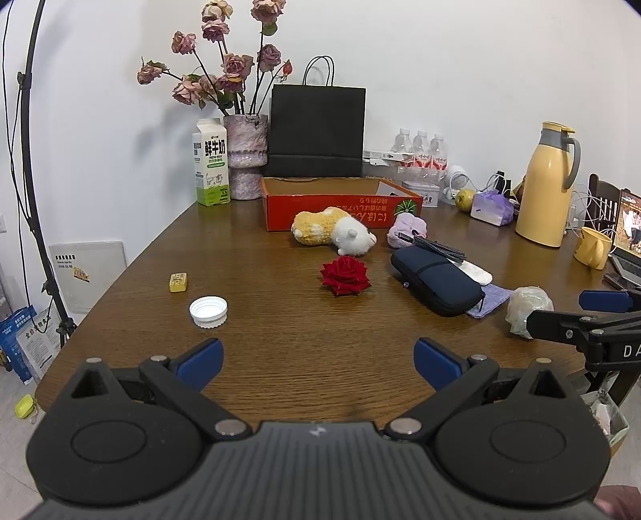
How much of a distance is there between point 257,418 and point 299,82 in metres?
0.878

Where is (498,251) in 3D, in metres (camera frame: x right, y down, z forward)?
(0.371, -0.032, 0.540)

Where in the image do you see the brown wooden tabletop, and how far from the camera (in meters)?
(281, 360), 0.261 meters

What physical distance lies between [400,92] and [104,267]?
1229 millimetres

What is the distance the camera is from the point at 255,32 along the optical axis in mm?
684

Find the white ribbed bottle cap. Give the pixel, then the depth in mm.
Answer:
(208,312), 292 mm

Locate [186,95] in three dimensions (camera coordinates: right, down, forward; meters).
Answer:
(-0.306, -0.395, 0.558)

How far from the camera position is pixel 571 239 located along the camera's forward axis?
683 mm

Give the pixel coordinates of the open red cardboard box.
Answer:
[341, 196]

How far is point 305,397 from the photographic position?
0.224 m

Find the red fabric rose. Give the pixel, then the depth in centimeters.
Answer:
(345,275), 35.7 centimeters

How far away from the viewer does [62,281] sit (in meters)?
0.942

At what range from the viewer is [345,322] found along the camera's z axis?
1.040 feet

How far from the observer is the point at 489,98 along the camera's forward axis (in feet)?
2.681

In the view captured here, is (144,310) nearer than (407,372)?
No

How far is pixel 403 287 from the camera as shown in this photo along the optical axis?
1.277 feet

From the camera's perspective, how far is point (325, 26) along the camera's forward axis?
69.4 cm

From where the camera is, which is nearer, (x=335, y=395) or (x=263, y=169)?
(x=335, y=395)

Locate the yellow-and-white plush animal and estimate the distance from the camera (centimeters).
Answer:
(333,232), 48.1 centimeters

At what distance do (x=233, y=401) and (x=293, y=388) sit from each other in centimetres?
5.1

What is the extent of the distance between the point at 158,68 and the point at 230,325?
697 millimetres

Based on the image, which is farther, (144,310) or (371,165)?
(371,165)
